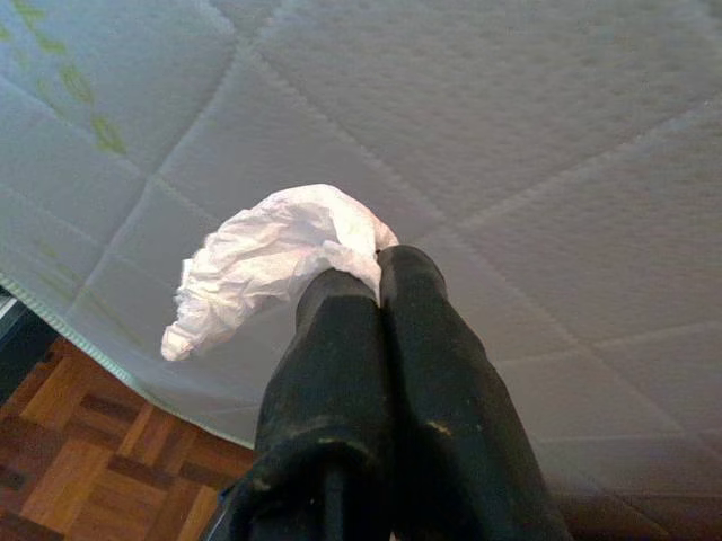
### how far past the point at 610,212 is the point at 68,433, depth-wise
roughly 0.603 metres

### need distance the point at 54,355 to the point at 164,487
roughly 0.357 metres

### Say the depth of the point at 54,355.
roughly 0.849 metres

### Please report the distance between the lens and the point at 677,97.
roughly 0.127 metres

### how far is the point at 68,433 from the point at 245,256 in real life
roughly 0.858 metres

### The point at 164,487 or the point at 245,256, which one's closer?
the point at 245,256

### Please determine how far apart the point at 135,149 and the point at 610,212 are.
roughly 0.201 metres

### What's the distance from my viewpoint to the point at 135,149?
roughly 0.209 metres

